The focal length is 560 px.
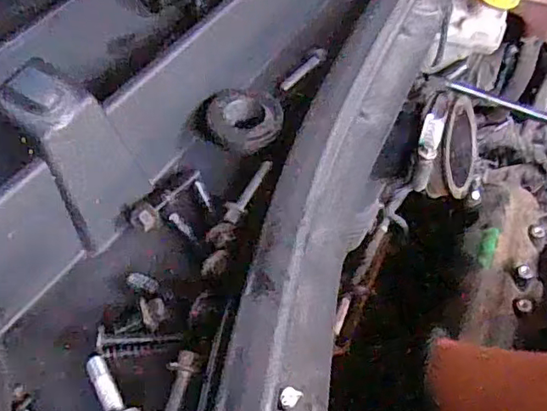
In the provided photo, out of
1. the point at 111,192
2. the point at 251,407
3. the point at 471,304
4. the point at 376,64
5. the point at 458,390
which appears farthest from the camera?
the point at 471,304

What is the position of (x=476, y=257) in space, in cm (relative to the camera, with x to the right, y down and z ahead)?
(17.5, 4.5, 47.6)

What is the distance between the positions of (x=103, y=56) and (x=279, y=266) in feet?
0.437

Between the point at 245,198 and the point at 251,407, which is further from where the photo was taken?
the point at 245,198

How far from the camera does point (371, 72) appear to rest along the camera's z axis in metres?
0.350

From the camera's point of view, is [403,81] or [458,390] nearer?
[458,390]

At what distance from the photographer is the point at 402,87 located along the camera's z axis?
36.5 centimetres

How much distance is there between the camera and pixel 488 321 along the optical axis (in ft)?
1.461

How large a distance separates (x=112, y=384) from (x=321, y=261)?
0.400 ft

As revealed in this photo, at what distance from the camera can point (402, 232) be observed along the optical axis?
0.544 m

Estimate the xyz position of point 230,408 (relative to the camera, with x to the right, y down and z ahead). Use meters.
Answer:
(-0.013, 0.059, 0.164)

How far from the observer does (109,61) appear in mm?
255

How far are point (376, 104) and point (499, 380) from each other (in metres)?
0.173

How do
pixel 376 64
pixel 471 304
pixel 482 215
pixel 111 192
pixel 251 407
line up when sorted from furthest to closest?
pixel 482 215, pixel 471 304, pixel 376 64, pixel 111 192, pixel 251 407

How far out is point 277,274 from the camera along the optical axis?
0.189 meters

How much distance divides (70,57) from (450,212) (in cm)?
38.7

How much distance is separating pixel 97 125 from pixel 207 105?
57mm

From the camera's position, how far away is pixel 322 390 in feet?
0.783

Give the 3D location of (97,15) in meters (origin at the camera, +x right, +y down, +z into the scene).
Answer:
(-0.079, -0.086, 0.258)

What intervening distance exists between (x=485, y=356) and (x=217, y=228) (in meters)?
0.169

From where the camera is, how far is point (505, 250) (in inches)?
19.42

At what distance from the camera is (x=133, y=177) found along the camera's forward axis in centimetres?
22.9

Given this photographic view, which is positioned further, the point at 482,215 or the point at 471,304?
the point at 482,215
